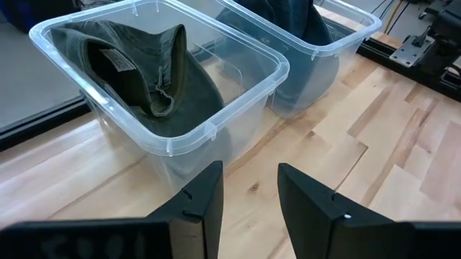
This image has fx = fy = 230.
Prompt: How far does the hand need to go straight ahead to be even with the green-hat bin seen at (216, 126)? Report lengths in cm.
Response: 9.2

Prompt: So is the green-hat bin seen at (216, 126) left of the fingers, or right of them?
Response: left

